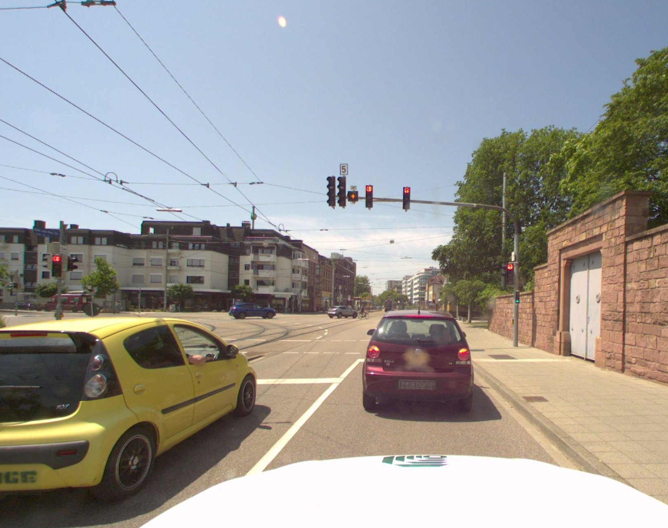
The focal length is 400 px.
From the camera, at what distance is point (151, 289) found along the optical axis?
69883 mm

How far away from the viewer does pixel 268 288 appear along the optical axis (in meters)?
73.0

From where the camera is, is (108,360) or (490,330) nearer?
(108,360)

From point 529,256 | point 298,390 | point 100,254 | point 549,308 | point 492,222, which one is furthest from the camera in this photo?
point 100,254

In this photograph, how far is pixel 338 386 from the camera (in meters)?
7.27

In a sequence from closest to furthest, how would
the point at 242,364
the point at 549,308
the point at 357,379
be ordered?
the point at 242,364 < the point at 357,379 < the point at 549,308

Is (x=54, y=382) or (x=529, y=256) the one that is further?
(x=529, y=256)

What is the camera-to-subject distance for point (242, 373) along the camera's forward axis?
5.58 meters

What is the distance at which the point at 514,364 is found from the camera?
9.04m

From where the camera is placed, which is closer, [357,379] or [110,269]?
[357,379]

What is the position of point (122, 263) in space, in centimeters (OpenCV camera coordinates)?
(-3327, 36, 7287)

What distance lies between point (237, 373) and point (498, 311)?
56.8 ft

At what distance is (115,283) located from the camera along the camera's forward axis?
62.5m

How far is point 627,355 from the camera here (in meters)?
7.15

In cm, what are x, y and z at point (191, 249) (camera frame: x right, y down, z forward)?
(-2259, -198, 7178)

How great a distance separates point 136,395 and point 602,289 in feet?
30.3

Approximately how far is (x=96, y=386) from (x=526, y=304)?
14.7 meters

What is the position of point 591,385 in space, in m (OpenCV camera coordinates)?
(4.49, 2.08, 6.07)

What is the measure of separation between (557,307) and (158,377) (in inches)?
436

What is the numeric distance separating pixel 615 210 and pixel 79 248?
77.1 m

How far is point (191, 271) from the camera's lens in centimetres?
7135

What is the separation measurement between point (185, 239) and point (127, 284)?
12052 millimetres

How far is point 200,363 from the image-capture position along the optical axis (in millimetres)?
4669
